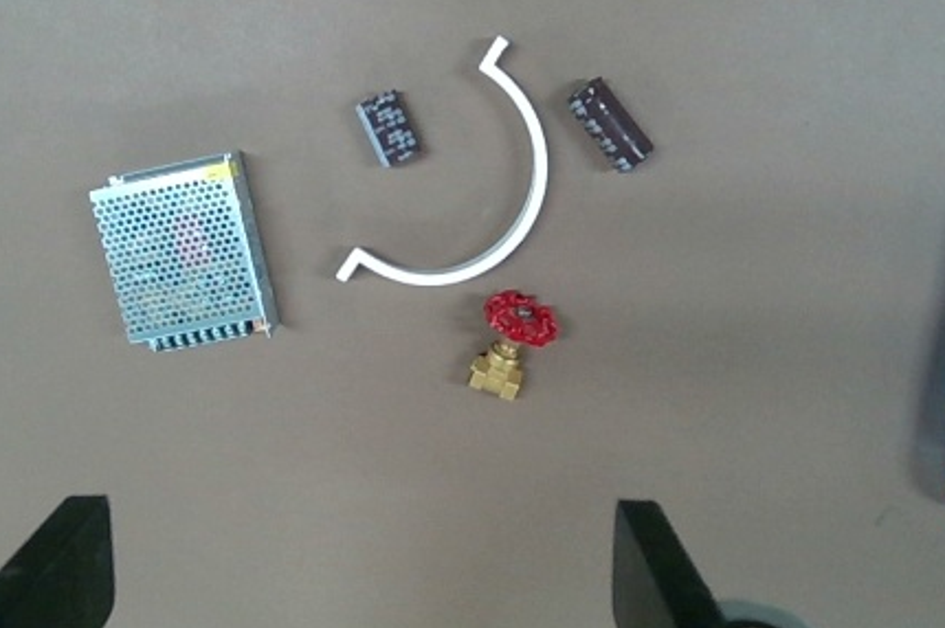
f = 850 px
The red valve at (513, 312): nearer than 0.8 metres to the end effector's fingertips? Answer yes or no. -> Yes
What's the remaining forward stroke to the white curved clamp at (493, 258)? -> 42.2 centimetres
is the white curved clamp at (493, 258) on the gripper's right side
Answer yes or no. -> Yes
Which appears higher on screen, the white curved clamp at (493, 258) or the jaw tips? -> The white curved clamp at (493, 258)
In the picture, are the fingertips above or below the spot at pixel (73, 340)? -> Below
